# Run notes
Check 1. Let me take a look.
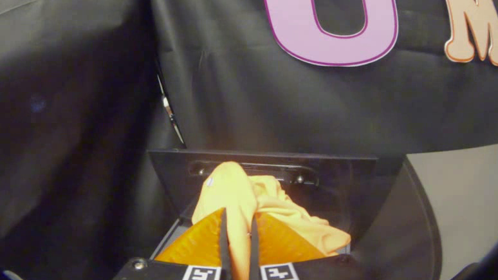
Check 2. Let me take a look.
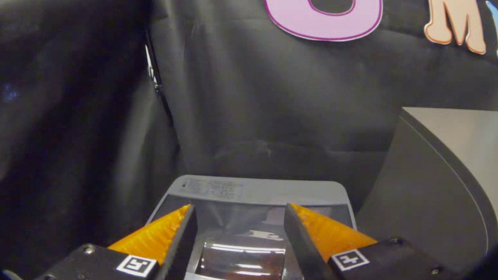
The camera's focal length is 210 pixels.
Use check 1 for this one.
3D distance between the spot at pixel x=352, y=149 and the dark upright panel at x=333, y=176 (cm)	25
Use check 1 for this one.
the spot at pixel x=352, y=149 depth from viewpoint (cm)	47
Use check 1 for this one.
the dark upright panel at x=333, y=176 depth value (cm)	27
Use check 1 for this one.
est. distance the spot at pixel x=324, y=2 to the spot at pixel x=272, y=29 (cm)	13
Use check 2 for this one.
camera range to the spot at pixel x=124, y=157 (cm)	32
